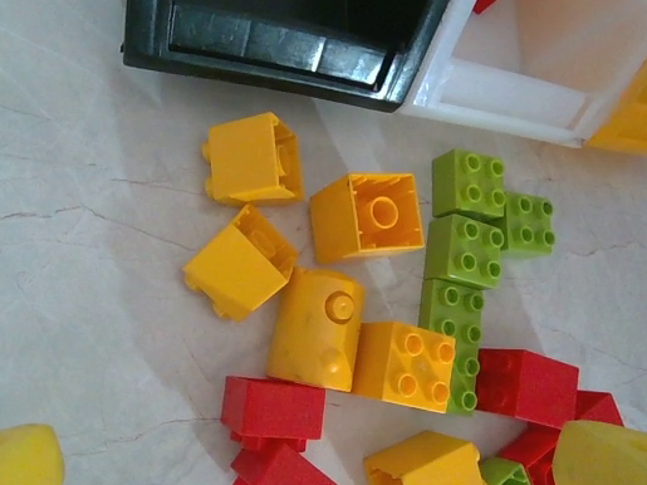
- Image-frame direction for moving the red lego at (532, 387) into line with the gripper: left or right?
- left
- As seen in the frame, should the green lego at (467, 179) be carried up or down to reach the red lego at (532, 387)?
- down
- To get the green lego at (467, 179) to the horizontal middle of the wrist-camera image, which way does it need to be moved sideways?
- left
